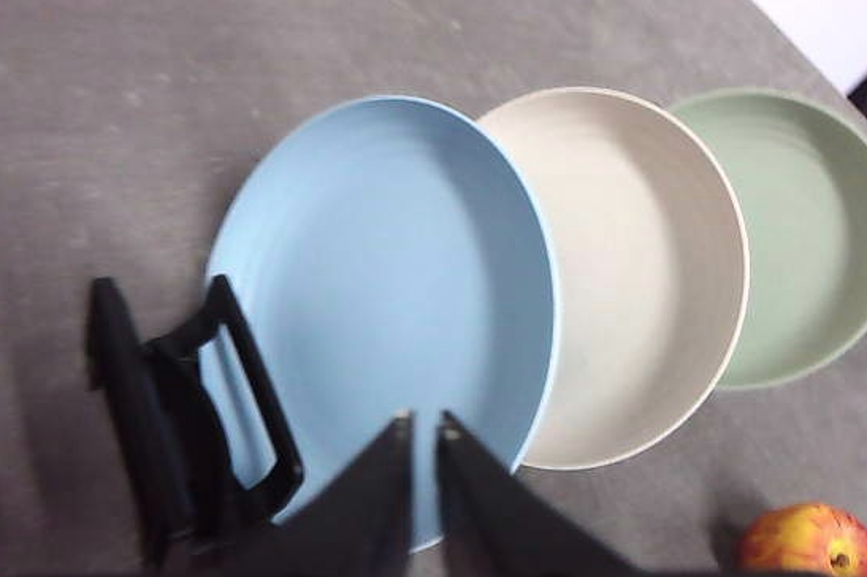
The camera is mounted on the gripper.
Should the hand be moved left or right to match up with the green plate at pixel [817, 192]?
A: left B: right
B
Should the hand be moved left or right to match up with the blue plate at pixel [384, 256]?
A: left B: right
A
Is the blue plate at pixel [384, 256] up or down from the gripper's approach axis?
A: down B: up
A
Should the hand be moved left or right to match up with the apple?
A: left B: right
B
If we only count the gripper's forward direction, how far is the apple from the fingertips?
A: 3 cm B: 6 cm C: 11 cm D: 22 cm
D
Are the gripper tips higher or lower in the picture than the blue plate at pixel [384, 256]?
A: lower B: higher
A
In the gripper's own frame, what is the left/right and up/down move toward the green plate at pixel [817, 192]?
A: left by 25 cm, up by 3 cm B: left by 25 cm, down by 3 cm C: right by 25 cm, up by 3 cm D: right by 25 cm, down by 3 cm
D
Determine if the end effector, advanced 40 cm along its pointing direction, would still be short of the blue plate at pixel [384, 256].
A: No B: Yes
A
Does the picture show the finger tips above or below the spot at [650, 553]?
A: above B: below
A
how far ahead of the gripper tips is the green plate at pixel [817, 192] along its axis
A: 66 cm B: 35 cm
B
